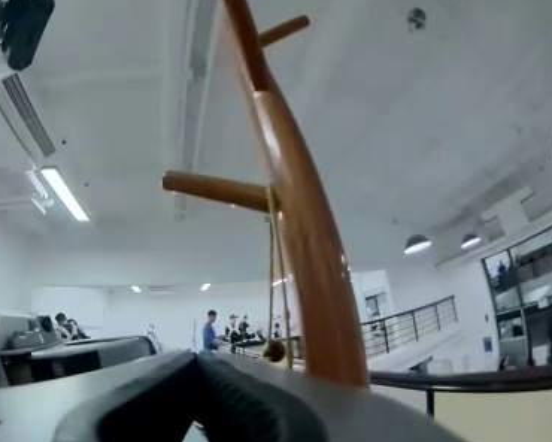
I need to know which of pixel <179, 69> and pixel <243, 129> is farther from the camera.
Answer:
Pixel <243, 129>.
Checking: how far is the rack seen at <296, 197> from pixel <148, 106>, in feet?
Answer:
8.5 feet.
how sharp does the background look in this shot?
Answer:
a bit soft and grainy
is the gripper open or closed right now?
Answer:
looks closed, tips together
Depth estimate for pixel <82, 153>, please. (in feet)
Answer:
6.7 feet.
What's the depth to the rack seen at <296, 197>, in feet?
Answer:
0.4 feet.
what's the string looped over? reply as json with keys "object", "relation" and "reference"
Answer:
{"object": "string", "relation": "hanging on", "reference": "wooden peg"}
